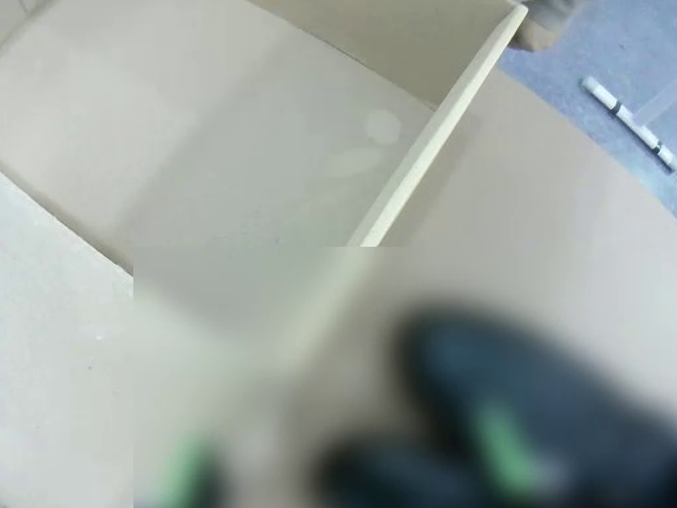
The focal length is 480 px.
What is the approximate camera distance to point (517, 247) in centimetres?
26.3

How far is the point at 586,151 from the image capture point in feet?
0.917

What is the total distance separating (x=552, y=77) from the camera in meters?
1.319

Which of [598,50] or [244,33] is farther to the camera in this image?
[598,50]

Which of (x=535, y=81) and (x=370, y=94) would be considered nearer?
(x=370, y=94)

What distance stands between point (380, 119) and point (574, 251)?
14.1 cm

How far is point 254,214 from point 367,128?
3.33 inches

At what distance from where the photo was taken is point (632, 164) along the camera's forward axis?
1.247 m

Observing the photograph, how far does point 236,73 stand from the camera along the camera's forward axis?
29.1 cm

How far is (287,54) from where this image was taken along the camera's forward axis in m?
0.294

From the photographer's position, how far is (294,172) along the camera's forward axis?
27.6 cm

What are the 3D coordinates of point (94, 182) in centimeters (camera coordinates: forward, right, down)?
(27.5, -15.3, -4.6)

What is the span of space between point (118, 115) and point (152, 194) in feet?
0.216

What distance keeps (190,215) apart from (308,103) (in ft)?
0.322

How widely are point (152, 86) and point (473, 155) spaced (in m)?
0.209

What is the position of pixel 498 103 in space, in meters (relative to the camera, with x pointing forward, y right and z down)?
(0.285, 0.101, -0.096)

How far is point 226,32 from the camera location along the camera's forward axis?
29.8 centimetres

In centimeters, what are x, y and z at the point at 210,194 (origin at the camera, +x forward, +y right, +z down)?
(27.3, -7.4, -3.5)

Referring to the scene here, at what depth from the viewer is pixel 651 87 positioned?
133.2 centimetres

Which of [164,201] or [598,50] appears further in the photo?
[598,50]

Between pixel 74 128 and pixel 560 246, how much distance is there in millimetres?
318
